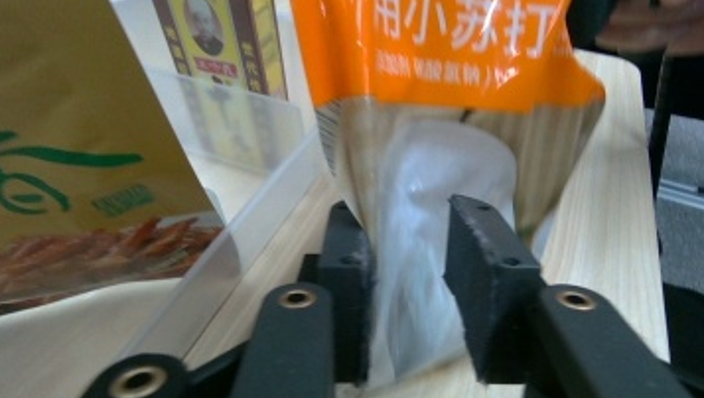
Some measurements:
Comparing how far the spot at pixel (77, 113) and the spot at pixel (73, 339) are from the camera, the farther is the spot at pixel (73, 339).
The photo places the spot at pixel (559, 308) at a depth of 6.6 centimetres.
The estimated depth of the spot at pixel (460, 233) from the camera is 9.4 centimetres.
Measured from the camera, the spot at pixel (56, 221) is 12.5 centimetres away.
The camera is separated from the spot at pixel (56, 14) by 8.0 centimetres.
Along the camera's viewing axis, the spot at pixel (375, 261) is 9.2 centimetres out.
